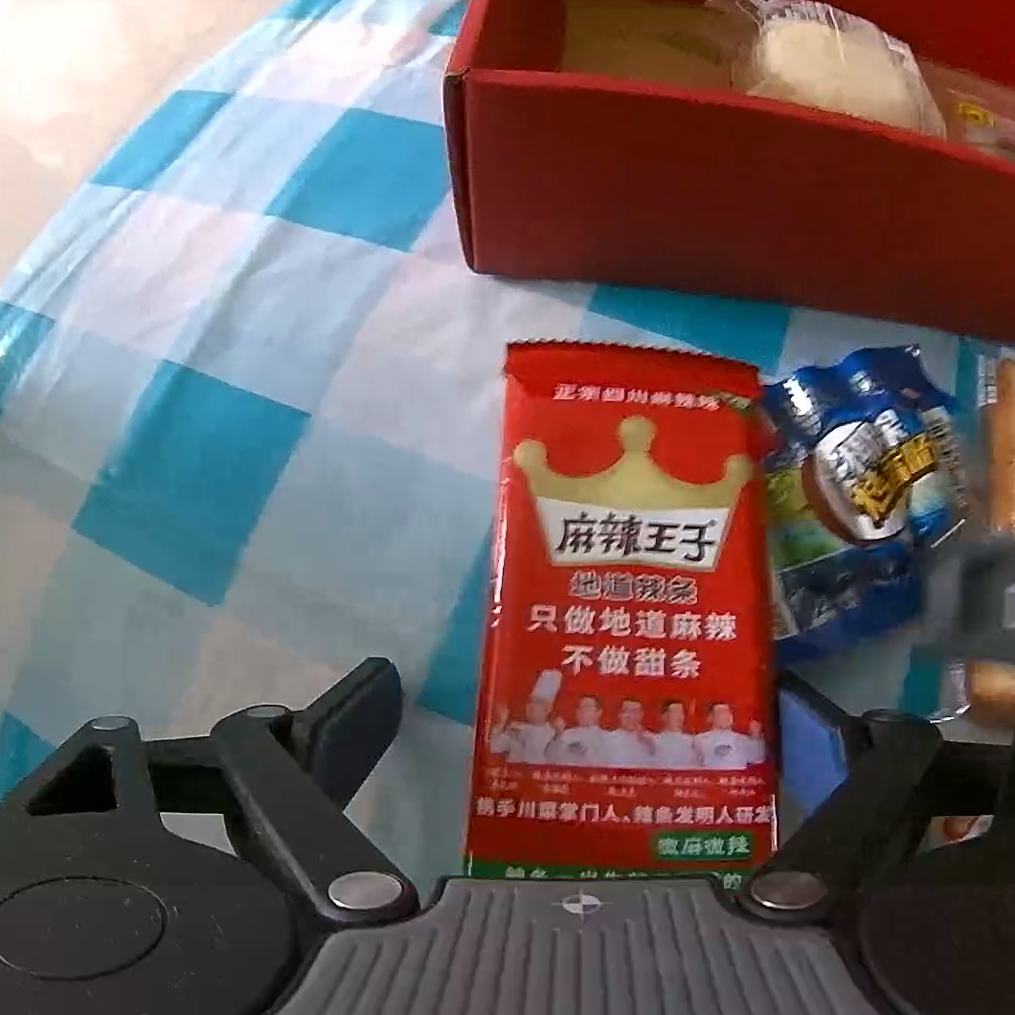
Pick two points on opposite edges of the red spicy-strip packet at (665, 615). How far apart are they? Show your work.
Real size ≈ 5.3 cm
Opposite edges: (491, 608), (768, 620)
Size in pixels = √((768 - 491)² + (620 - 608)²) = 277 px
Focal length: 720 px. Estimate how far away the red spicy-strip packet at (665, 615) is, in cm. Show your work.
Distance = focal length · real size / size in pixels = 720 · 5.3 / 277 = 13.8 cm
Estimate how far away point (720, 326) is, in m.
0.19
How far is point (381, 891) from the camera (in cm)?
6.1
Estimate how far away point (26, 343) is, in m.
0.18
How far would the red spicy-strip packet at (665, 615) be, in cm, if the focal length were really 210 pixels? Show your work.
Distance = focal length · real size / size in pixels = 210 · 5.3 / 277 = 4.0 cm
